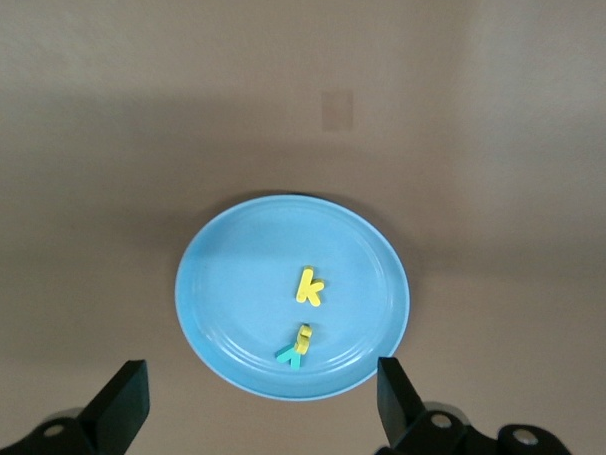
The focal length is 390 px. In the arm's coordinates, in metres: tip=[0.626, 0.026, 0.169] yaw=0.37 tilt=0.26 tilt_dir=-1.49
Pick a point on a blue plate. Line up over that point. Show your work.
Blue plate: pixel (240, 314)
Where the gripper would land: (291, 226)
Offset right in the picture ~ -0.049 m
Offset up in the picture ~ -0.087 m
Picture right, in the arm's axes = (cos(yaw), sin(yaw)) = (cos(0.37), sin(0.37)) = (0.932, 0.362)
Picture up, in the arm's axes = (-sin(yaw), cos(yaw)) = (-0.362, 0.932)
Move = offset right * picture right + offset up * picture up = -0.049 * (0.932, 0.362) + (-0.087) * (-0.362, 0.932) = (-0.014, -0.099) m
New position = tip + move = (0.626, 0.026) + (-0.014, -0.099) = (0.612, -0.073) m
Length of the move = sqrt((-0.014)**2 + (-0.099)**2) = 0.100 m
Lined up before moving (within 0.02 m)? 0.100 >= 0.02, so no
